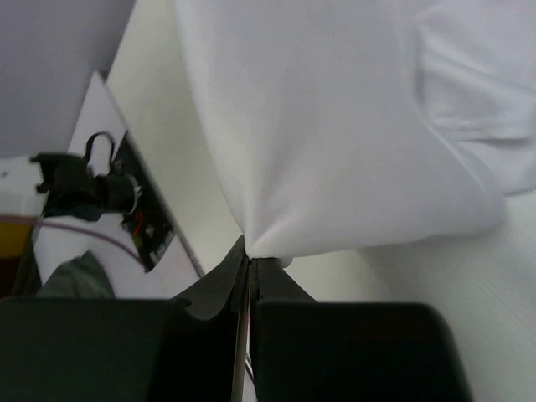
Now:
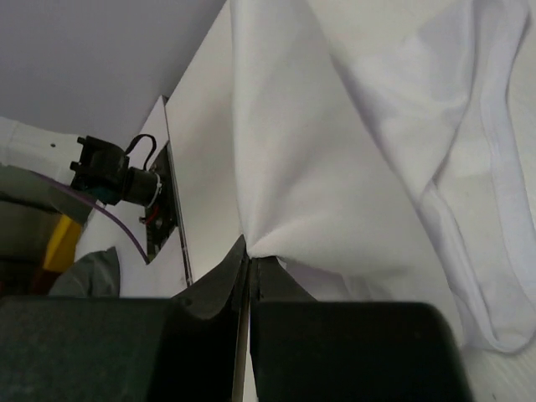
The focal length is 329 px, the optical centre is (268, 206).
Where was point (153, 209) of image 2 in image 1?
[137, 216]
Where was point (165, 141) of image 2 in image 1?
[123, 133]
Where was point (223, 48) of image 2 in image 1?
[171, 12]
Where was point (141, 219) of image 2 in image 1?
[122, 224]
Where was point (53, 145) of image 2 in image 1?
[5, 173]
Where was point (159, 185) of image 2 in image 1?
[137, 189]
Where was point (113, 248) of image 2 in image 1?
[88, 252]
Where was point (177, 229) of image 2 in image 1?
[176, 237]
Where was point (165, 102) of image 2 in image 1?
[104, 79]
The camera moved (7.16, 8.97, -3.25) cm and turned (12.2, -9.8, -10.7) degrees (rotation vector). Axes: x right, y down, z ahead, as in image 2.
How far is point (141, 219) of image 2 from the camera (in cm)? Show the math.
In image 1: (122, 224)
Lens distortion: small
Corrected for the turn = (122, 224) rotated by (-12.2, 9.8, 10.7) degrees = (175, 271)
Parallax in y = 271 - 219 = 52 px
Pixels from centre = 271 - 206 = 65 px
Depth = (focal length · move down - pixels from centre · move ahead) / parallax = (329 · 8.97 - 65 · (-3.25)) / 52 = (2951.13 - (-211.25)) / 52 = 3162.38 / 52 = 60.8 cm
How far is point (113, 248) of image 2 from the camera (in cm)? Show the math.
In image 1: (88, 252)
Lens distortion: small
Corrected for the turn = (88, 252) rotated by (-12.2, 9.8, 10.7) degrees = (138, 291)
Parallax in y = 291 - 248 = 43 px
Pixels from centre = 291 - 206 = 85 px
Depth = (focal length · move down - pixels from centre · move ahead) / parallax = (329 · 8.97 - 85 · (-3.25)) / 43 = (2951.13 - (-276.25)) / 43 = 3227.38 / 43 = 75.1 cm
